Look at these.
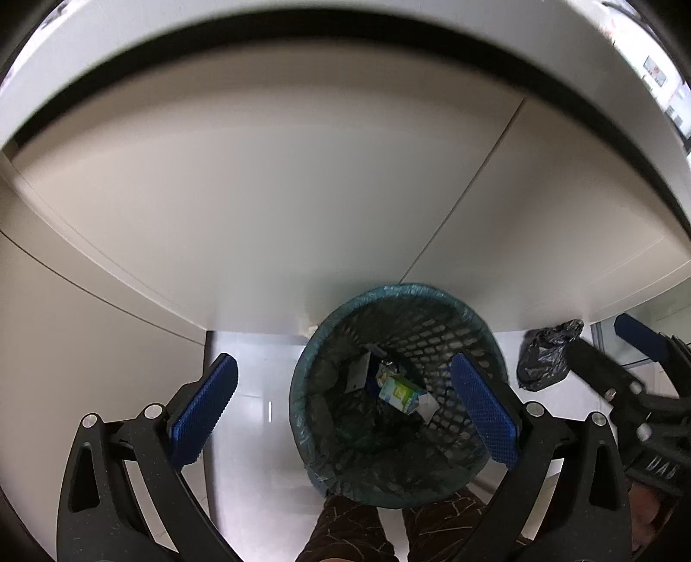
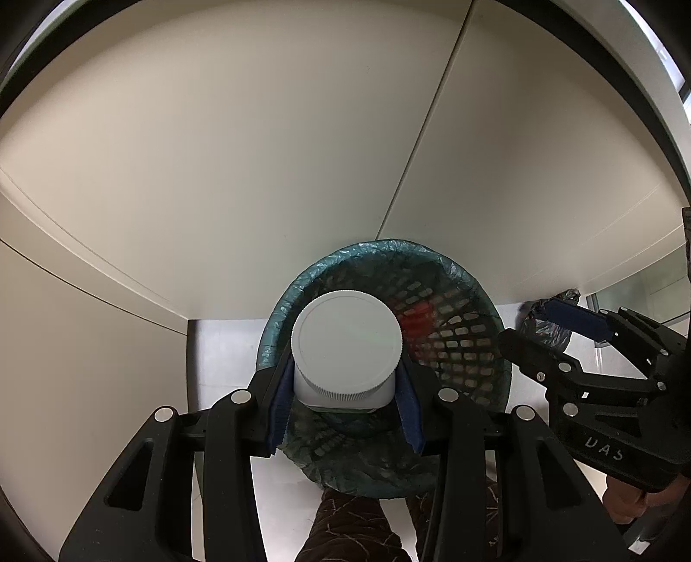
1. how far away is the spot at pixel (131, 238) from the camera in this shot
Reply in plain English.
Its depth is about 24.2 cm.
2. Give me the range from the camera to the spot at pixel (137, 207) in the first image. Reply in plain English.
It's roughly 17.2 cm from the lens.
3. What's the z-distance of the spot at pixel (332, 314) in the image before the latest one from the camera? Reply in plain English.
30.3 cm.
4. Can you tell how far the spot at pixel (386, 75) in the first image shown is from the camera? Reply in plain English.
Roughly 9.4 cm from the viewpoint.
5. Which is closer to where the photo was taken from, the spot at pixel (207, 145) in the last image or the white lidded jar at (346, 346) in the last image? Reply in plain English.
The white lidded jar at (346, 346) in the last image is nearer.
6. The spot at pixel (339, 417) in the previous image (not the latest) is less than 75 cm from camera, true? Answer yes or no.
Yes.
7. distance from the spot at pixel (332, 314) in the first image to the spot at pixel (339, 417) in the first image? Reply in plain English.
Roughly 26.2 cm.
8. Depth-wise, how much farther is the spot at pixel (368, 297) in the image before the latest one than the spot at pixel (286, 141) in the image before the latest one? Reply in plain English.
The gap is 18.3 cm.
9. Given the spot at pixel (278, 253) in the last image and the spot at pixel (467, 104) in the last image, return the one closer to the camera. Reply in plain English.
Looks like the spot at pixel (467, 104) in the last image.
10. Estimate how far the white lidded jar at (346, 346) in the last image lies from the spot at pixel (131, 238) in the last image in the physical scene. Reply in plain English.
31.1 cm or so.
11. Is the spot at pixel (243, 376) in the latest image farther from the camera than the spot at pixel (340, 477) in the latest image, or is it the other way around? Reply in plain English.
I think the spot at pixel (243, 376) in the latest image.
